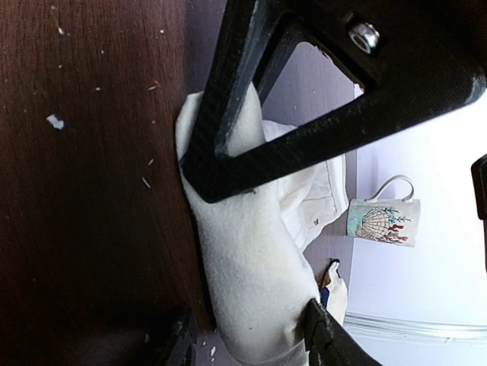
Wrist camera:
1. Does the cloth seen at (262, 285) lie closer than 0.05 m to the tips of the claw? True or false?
True.
